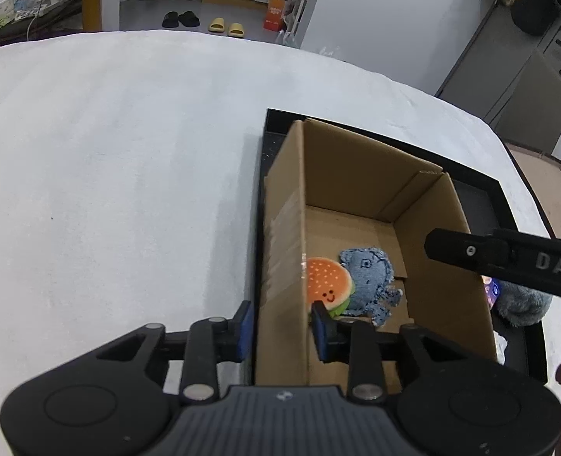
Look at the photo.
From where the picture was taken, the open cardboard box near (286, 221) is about 16.8cm away.
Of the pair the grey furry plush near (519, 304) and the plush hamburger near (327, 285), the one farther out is the grey furry plush.
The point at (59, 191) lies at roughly 24.4cm from the camera.
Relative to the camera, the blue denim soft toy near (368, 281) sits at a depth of 23.5cm.
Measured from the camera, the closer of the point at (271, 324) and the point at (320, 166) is the point at (271, 324).
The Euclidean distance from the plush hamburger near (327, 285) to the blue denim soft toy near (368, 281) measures 4.6cm.
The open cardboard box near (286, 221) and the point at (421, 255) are 16.2cm apart.
